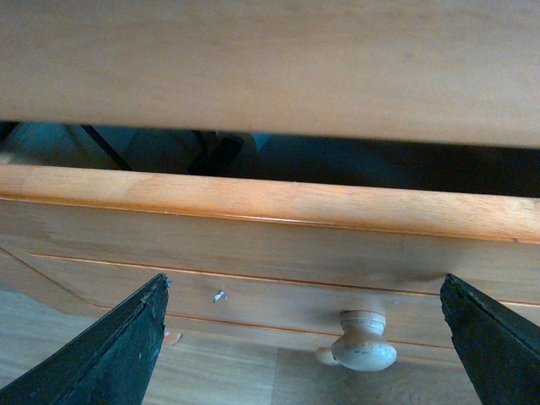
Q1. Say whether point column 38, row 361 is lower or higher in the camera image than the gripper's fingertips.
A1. Lower.

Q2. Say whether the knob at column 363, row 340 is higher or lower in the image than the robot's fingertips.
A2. Lower.

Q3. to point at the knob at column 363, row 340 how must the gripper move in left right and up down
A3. Right: 2 cm / down: 3 cm.

